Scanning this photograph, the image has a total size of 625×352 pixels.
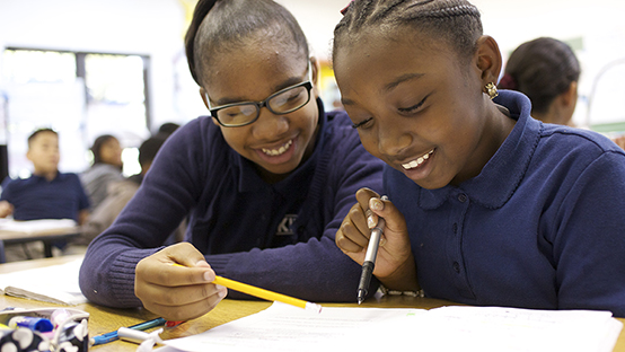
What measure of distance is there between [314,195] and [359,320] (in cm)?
49

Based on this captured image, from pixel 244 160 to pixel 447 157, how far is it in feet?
1.77

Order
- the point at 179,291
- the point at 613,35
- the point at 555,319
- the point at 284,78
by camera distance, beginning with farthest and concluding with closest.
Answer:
the point at 613,35 → the point at 284,78 → the point at 179,291 → the point at 555,319

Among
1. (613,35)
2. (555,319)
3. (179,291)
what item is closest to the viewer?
(555,319)

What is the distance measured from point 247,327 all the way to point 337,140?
0.60 m

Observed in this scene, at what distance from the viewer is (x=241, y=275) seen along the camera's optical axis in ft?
3.22

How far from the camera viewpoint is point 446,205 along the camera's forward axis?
99 centimetres

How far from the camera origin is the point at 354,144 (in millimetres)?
1222

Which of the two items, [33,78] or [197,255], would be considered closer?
[197,255]

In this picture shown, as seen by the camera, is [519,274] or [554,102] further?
[554,102]

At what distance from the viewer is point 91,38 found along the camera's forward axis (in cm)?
636

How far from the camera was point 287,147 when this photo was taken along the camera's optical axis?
1.19m

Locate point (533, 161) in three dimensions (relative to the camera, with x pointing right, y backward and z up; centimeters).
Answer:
(36, -88, 2)

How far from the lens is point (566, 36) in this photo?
6.52 m

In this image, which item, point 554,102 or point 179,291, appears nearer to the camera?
point 179,291

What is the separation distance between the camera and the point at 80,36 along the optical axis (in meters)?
6.29

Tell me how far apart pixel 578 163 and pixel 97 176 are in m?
4.92

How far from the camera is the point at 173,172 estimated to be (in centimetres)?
126

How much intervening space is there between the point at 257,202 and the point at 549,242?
65cm

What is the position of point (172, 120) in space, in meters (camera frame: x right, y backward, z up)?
(-1.76, -6.90, 0.70)

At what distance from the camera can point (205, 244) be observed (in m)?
1.32

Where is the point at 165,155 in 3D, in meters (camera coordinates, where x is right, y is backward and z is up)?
(-0.34, -1.29, 0.05)

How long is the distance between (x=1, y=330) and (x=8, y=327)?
0.09 m
